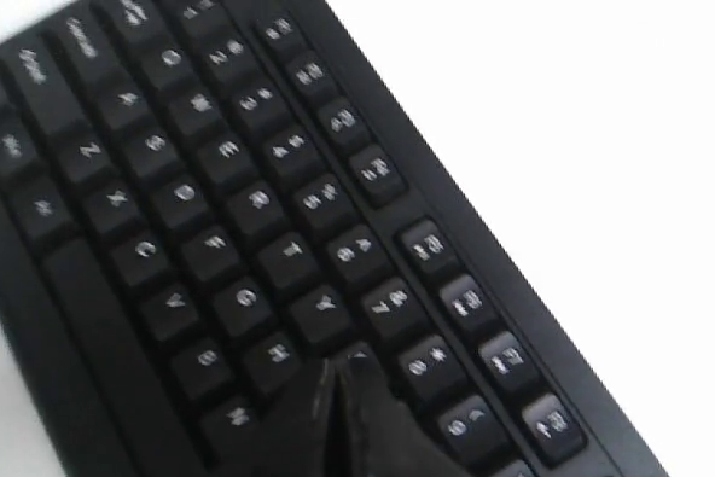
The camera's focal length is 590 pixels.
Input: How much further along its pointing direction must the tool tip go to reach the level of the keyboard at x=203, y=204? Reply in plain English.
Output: Depth-wise, along the approach, the keyboard at x=203, y=204 lies in front of the fingers by 0.077 m.
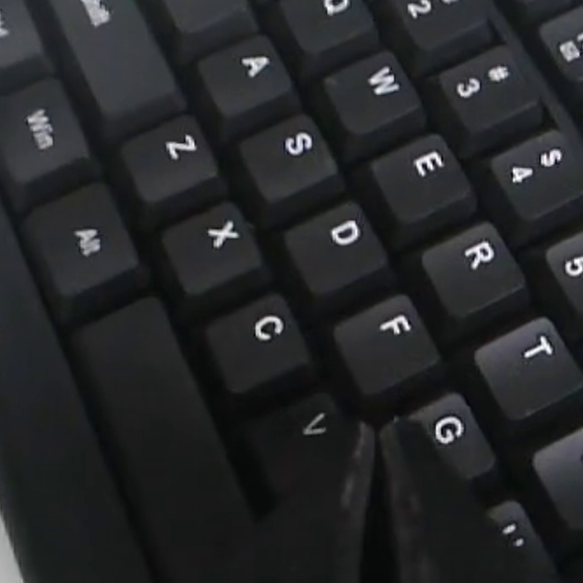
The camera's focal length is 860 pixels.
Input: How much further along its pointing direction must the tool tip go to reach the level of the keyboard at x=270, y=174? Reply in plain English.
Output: Depth-wise, along the approach, the keyboard at x=270, y=174 lies in front of the fingers by 0.049 m.
